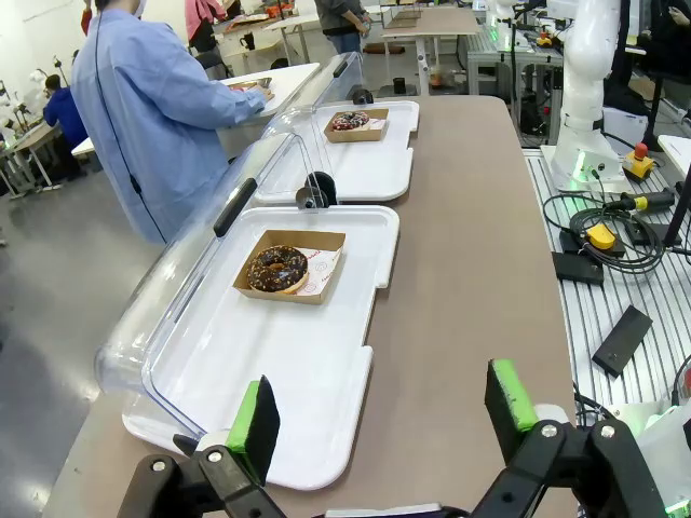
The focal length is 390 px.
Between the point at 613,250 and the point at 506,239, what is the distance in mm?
319

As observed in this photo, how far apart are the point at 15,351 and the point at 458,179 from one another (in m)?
2.61

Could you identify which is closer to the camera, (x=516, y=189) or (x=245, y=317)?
(x=245, y=317)

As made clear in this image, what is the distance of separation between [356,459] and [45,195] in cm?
467.1

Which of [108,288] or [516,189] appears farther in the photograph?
[108,288]

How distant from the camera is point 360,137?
2.884 feet

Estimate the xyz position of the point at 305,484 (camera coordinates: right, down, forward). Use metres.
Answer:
(-0.039, 0.218, 0.346)

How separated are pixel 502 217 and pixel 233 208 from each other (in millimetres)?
444

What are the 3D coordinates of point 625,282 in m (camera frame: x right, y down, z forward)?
(0.563, 0.036, 0.641)

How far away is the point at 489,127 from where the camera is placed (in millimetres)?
862

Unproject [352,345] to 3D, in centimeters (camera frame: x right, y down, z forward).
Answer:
(1.0, 10.2, 48.2)

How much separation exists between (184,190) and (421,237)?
58.4 cm

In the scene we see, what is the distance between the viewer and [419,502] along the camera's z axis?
0.34 metres

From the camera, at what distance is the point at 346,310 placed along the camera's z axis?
528 millimetres

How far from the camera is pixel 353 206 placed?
662 millimetres

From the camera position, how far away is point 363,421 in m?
0.41

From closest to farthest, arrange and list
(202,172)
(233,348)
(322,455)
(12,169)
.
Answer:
(322,455) < (233,348) < (202,172) < (12,169)

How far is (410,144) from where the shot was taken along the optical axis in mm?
853

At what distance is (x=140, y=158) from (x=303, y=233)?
0.48 m

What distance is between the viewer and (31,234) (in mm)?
2854

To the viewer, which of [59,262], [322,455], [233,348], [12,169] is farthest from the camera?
[12,169]

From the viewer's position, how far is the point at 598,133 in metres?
0.80

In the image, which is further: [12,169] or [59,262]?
[12,169]
